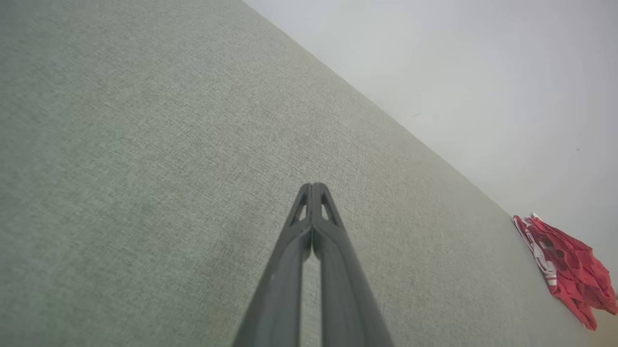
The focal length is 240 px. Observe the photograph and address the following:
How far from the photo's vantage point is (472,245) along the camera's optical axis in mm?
309

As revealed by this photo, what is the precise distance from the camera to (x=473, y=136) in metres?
0.615

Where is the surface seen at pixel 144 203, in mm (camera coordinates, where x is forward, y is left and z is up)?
(135, 97, -12)

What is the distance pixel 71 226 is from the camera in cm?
11.2

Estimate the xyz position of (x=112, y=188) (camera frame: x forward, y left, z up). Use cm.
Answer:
(12.9, 11.3, -0.3)

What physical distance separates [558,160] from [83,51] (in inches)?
38.17

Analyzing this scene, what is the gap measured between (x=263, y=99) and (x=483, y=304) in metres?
0.332

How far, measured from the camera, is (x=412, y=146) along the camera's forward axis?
0.398 m

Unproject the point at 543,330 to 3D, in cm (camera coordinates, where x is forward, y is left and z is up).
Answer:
(30.3, -33.0, -20.9)

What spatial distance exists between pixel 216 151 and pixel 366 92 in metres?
0.514

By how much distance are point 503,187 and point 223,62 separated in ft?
2.754

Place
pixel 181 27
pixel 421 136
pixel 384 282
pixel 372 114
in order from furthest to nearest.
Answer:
pixel 421 136, pixel 372 114, pixel 181 27, pixel 384 282

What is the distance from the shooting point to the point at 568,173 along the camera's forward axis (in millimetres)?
630

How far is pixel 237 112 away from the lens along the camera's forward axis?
207mm

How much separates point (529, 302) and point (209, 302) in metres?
0.435

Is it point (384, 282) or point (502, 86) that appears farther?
point (502, 86)

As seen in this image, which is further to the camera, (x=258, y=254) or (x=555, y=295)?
(x=555, y=295)

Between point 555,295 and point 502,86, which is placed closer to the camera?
point 555,295

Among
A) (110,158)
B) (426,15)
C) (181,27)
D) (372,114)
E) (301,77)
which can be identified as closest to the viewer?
(110,158)

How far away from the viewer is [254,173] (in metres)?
0.184

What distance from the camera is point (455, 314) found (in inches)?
8.85

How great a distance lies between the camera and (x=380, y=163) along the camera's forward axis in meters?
0.290

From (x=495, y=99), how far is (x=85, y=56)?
29.01 inches
